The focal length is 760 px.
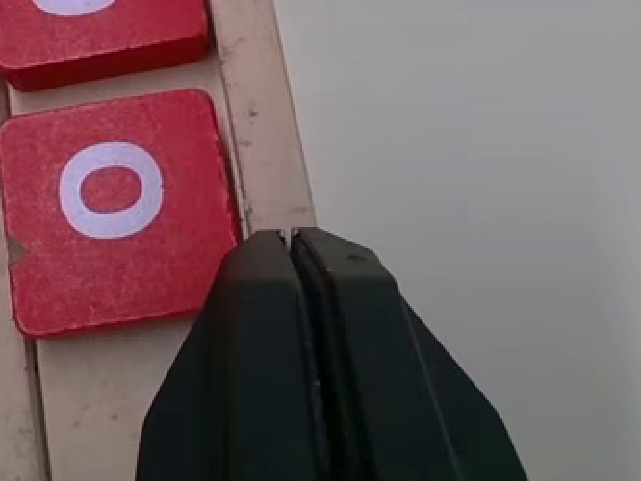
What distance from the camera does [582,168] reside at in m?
0.132

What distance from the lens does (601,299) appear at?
12.9cm

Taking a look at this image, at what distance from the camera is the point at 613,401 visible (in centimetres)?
12.7

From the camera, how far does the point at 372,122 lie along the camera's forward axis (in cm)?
13.0

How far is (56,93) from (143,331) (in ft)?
0.123

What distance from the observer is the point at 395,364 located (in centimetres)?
7.0

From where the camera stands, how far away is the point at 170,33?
10.5 cm

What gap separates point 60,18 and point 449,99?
6.6 centimetres

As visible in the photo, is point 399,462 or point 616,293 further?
point 616,293

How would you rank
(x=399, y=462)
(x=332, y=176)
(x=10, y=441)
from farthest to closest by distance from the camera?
(x=332, y=176)
(x=10, y=441)
(x=399, y=462)

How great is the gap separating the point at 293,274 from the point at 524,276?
53 mm

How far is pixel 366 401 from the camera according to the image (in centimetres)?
6.6

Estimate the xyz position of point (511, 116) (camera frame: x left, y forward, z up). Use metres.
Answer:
(-0.032, 0.132, 0.021)

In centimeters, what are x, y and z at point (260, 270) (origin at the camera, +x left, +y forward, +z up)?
(0.7, 8.7, -0.3)

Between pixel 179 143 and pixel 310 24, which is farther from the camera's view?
pixel 310 24

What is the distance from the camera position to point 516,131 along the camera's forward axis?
0.132 meters

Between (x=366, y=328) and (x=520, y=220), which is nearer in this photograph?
(x=366, y=328)

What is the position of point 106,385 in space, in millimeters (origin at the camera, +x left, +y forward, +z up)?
(28, 99, -19)

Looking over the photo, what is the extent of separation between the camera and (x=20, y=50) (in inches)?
3.99

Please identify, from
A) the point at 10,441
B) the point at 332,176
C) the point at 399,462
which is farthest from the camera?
the point at 332,176

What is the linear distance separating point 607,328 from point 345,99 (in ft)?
0.183

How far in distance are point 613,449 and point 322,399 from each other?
0.243ft
